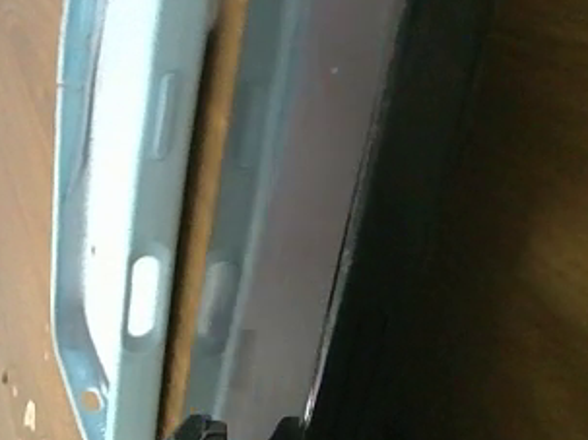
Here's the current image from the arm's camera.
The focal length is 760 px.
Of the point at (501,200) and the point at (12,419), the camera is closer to the point at (501,200).
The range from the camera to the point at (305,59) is 92 millimetres.
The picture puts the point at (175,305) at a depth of 173 millimetres.
